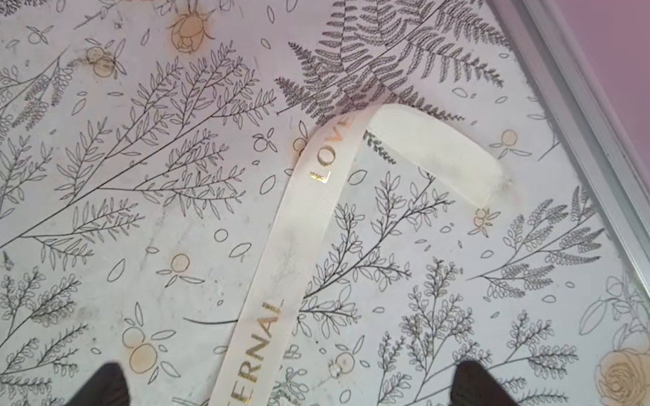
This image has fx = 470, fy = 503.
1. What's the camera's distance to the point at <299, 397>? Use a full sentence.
Seen from the camera, the point at <299, 397> lies at a depth of 23.7 cm.
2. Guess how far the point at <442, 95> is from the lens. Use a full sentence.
The range from the camera to the point at <442, 95> is 24.8 cm.
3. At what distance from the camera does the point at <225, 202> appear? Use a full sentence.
The point at <225, 202> appears at a camera distance of 23.1 cm.
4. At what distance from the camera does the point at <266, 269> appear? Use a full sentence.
The distance between the lens and the point at <266, 269> is 23.5 cm.
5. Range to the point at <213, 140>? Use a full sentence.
The point at <213, 140> is at a depth of 23.0 cm.
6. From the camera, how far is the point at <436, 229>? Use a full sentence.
The camera sees the point at <436, 229> at a depth of 24.7 cm.
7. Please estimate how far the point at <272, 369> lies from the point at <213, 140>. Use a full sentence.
Taking depth into account, the point at <272, 369> and the point at <213, 140> are 10.4 cm apart.
